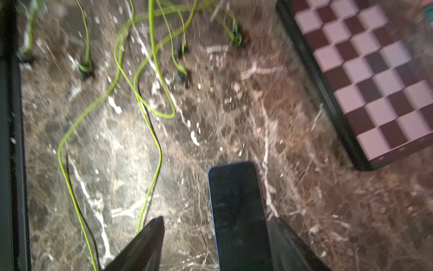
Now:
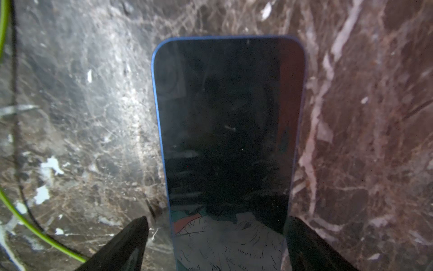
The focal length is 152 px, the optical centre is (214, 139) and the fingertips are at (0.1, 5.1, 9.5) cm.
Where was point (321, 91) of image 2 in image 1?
[265, 174]
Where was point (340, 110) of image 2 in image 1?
[274, 180]
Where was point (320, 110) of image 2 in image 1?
[267, 181]
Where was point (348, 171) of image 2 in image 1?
[288, 204]
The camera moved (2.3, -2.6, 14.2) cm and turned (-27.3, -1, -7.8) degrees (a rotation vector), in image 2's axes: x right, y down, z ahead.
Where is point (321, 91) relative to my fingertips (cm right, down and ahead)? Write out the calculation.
Match in image 1: (265, 174)
Lens distortion: small
With the camera's turn undone = (265, 174) rotated by (27.3, 1, 7.8) degrees = (268, 107)
Shift in x = 268 - 321 = -53 px
Pixels from centre = 268 - 214 = 54 px
Depth = (focal length * move right - pixels from centre * move ahead) / shift = (152 * 2.3 - 54 * 14.2) / (-53) = (349.6 - 766.8) / (-53) = -417.2 / (-53) = 7.9 cm
Right of the camera ~ 5.5 cm
Down from the camera ~ -2.3 cm
From the fingertips = (right, down, depth) - fingertips = (5.5, -2.3, 7.9) - (0.1, 5.1, 9.5) = (5.4, -7.4, -1.6) cm
Between the fingers? no
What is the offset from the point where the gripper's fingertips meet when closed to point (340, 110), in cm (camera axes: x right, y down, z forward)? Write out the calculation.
Match in image 1: (274, 180)
Lens distortion: small
With the camera's turn undone = (274, 180) rotated by (27.3, 1, 7.8) degrees = (275, 114)
Shift in x = 275 - 340 = -65 px
Pixels from centre = 275 - 214 = 61 px
Depth = (focal length * move right - pixels from centre * move ahead) / shift = (152 * 2.3 - 61 * 14.2) / (-65) = (349.6 - 866.2) / (-65) = -516.6 / (-65) = 7.9 cm
Right of the camera = (x - centre x) * depth / focal length = (340 - 214) * 7.9 / 152 = 6.5 cm
Down from the camera = (y - centre y) * depth / focal length = (110 - 139) * 7.9 / 152 = -1.5 cm
From the fingertips = (right, down, depth) - fingertips = (6.5, -1.5, 7.9) - (0.1, 5.1, 9.5) = (6.4, -6.6, -1.6) cm
Between the fingers? no
